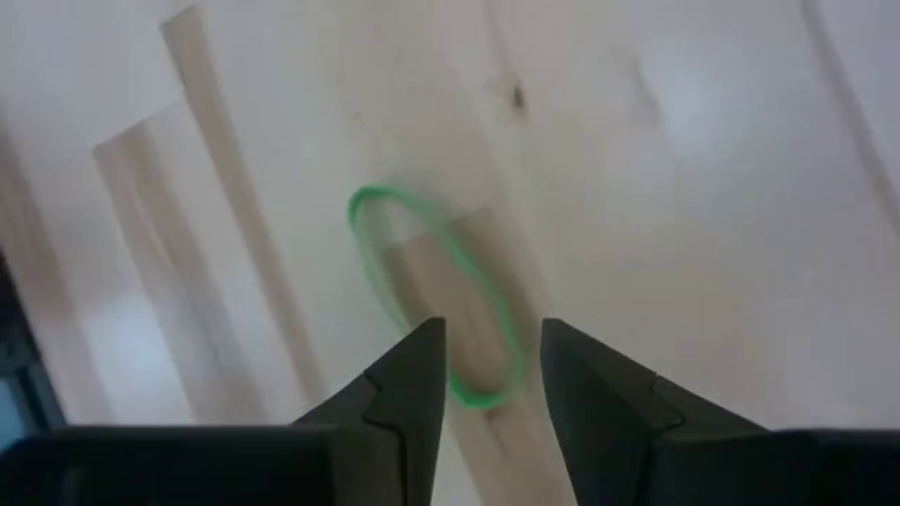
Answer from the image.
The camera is 13.6 cm above the table.
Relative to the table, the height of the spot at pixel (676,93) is 0.0 cm.
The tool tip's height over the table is 2.8 cm.
